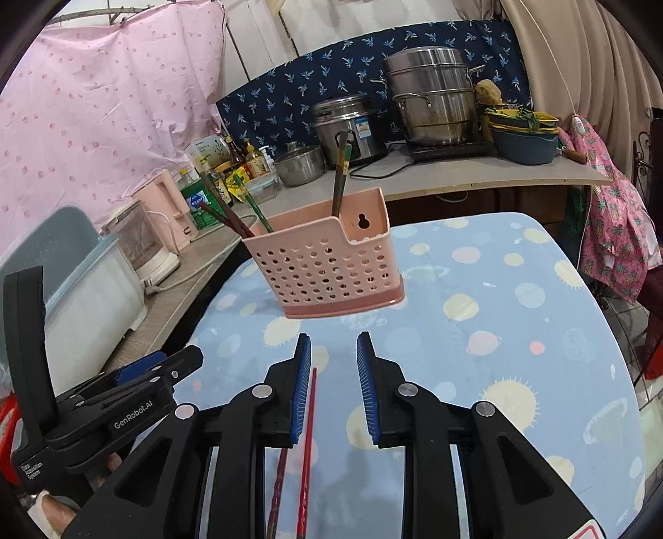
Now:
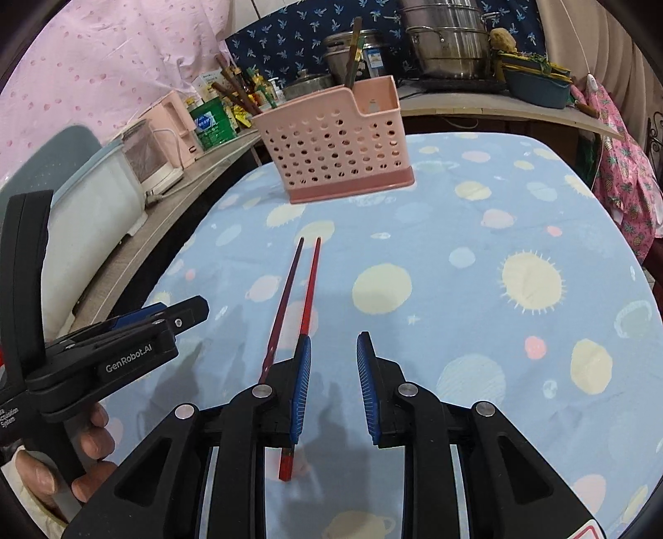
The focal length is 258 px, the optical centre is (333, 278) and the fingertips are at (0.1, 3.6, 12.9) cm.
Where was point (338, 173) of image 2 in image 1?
[330, 295]
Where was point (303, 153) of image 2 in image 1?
[294, 277]
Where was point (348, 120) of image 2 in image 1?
[337, 248]
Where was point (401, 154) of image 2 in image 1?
[391, 275]
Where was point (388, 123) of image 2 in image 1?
[377, 248]
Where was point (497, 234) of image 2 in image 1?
[481, 362]
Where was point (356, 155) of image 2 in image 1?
[347, 280]
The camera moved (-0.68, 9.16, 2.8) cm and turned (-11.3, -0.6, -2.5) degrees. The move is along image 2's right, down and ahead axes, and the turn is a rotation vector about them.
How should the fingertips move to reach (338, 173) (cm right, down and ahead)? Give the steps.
Same point in image 1: (330, 295)
Lens distortion: too large to triangulate
Depth by eye ≈ 31.8 cm
Right of the camera ≈ 0.7 cm
Down from the camera ≈ -13.8 cm
Offset = (right, down, depth) - fingertips = (0.7, -13.8, 31.8) - (0.1, 3.6, 12.9) = (0.6, -17.4, 18.9) cm
Would closing now pinch that exact spot? no
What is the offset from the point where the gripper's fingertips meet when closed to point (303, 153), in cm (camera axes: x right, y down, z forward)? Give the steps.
Same point in image 1: (294, 277)
Lens distortion: too large to triangulate
Depth by eye ≈ 30.6 cm
Right of the camera ≈ -3.9 cm
Down from the camera ≈ -16.4 cm
Offset = (right, down, depth) - fingertips = (-3.9, -16.4, 30.6) - (0.1, 3.6, 12.9) = (-4.0, -20.0, 17.7) cm
Would closing now pinch that exact spot? no
